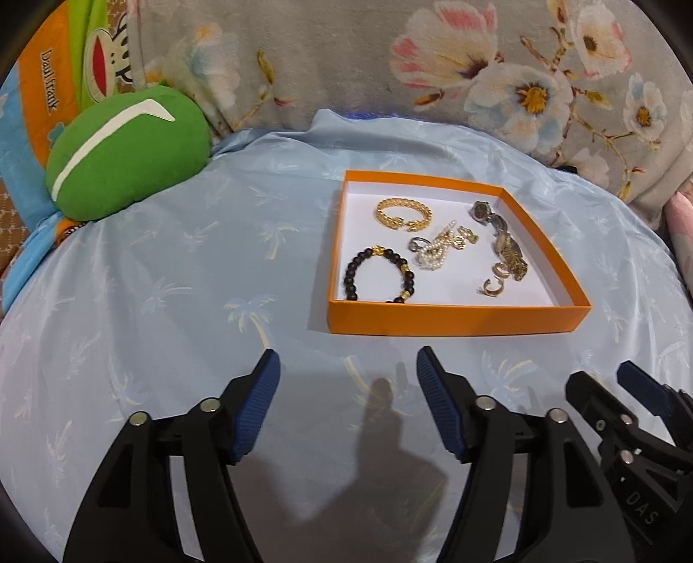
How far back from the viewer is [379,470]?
10.6 cm

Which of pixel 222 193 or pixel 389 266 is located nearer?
pixel 389 266

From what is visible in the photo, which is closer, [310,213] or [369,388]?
[369,388]

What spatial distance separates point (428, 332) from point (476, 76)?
1.417 ft

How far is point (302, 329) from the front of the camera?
169 millimetres

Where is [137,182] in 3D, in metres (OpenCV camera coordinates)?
(-0.342, -0.161, 0.315)

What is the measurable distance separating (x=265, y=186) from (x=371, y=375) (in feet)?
0.869

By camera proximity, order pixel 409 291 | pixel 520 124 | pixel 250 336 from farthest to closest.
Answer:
pixel 520 124
pixel 409 291
pixel 250 336

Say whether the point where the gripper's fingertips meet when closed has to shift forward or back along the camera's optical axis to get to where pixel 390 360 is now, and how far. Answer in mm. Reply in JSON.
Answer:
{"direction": "forward", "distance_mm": 23}

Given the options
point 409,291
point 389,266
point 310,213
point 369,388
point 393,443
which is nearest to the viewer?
point 393,443

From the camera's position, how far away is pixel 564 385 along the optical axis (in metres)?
0.130

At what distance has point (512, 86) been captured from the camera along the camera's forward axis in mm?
296

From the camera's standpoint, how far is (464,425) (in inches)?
2.52

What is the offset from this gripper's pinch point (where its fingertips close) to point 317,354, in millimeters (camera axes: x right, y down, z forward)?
(-17, 10, 25)

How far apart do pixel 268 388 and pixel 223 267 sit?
14.5cm

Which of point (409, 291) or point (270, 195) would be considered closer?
point (409, 291)

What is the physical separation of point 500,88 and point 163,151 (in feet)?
1.917

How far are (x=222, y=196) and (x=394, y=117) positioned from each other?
31.0cm

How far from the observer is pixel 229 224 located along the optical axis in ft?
0.843

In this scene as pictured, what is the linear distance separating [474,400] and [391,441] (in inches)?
2.53

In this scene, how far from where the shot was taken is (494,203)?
301mm

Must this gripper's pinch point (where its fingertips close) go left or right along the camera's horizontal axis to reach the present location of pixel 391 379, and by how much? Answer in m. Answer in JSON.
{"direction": "right", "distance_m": 0.026}

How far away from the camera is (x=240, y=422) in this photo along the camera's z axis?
0.069 metres

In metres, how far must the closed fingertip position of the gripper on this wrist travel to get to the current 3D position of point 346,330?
0.033

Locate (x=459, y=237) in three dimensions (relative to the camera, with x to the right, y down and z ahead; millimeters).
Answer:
(111, -43, 244)

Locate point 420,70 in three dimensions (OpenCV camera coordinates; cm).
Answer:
(12.1, -34.5, 32.2)

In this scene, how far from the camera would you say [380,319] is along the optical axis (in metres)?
0.154
